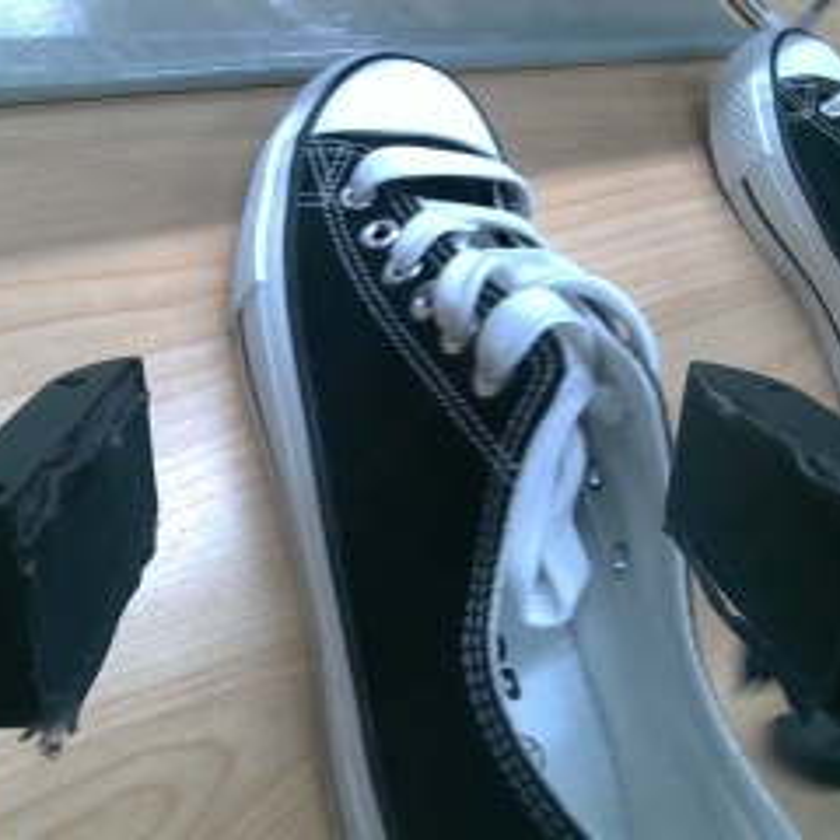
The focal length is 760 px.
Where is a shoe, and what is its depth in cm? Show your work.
Position in the image: (453, 358)
Edge pixels: (290, 525), (664, 420)
Apparent size = sqrt((664 - 290)^2 + (525 - 420)^2) = 388 px
Physical size: about 8.3 cm
Distance = focal length * physical size / apparent size = 760 * 8.3 / 388 = 16.3 cm
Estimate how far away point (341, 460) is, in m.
0.17
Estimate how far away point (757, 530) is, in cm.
8.7
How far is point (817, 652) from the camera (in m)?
0.08
